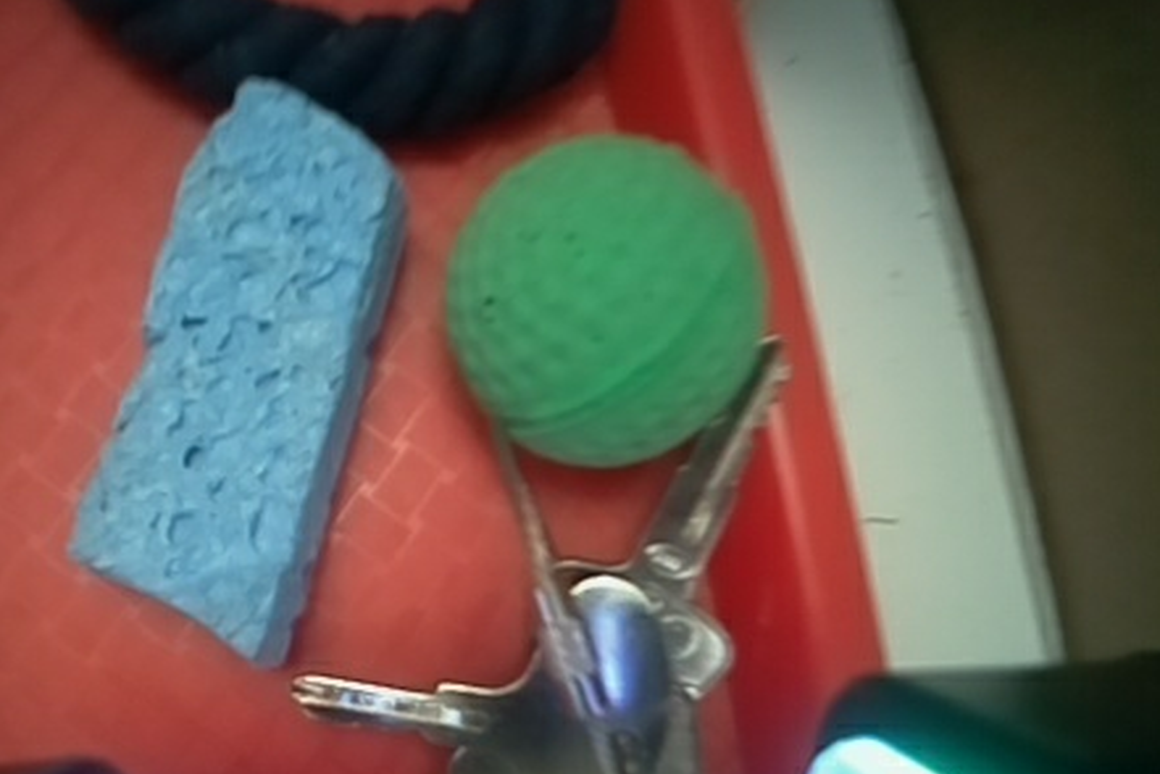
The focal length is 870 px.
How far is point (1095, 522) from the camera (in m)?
0.13
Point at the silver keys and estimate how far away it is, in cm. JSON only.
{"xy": [582, 767], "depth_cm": 11.8}
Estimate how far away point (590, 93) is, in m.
0.14
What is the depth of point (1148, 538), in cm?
12.4
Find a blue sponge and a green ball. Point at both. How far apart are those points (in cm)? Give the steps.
Blue sponge: pixel (240, 375), depth: about 10.4 cm
Green ball: pixel (611, 301), depth: about 9.4 cm
Gap in the image plane: about 4.4 cm
Depth gap = 10.4 - 9.4 = 1.0 cm
Distance = sqrt(gap in the image plane^2 + depth gap^2) = sqrt(4.4^2 + 1.0^2) = 4.5 cm
